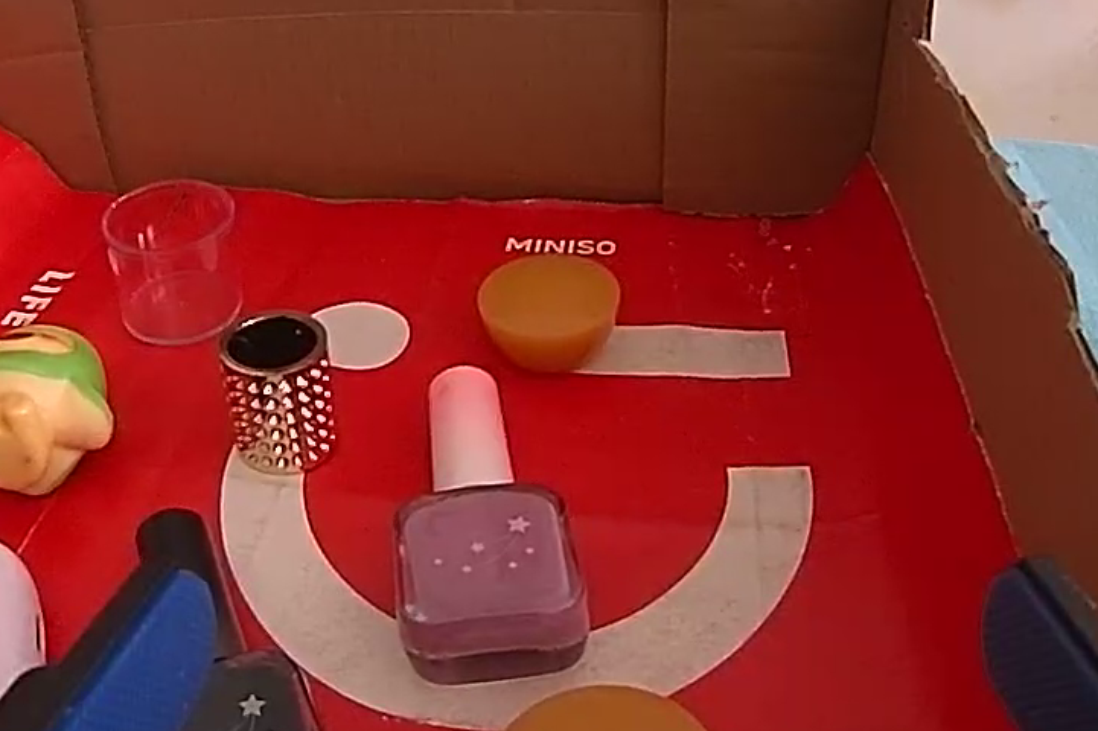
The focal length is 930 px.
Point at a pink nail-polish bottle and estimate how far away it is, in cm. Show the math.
Position in the image: (486, 558)
Edges: (394, 532), (564, 513)
Apparent size = sqrt((564 - 394)**2 + (532 - 513)**2) = 171 px
Actual size ~ 3.2 cm
Distance from the camera = focal length * actual size / apparent size = 930 * 3.2 / 171 = 17.4 cm
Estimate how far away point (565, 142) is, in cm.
30.2
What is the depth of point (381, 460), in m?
0.21
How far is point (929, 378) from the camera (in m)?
0.21
